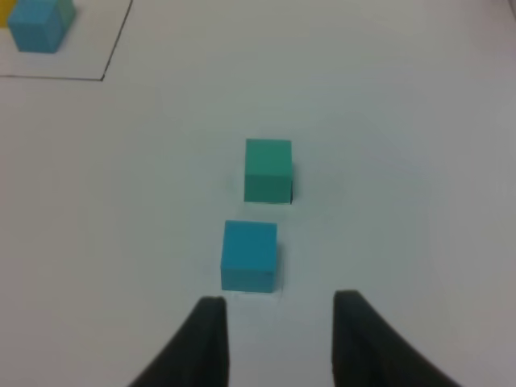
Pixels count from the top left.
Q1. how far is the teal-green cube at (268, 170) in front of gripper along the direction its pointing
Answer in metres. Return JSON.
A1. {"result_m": 0.290}

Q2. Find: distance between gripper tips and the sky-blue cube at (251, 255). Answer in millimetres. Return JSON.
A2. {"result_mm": 245}

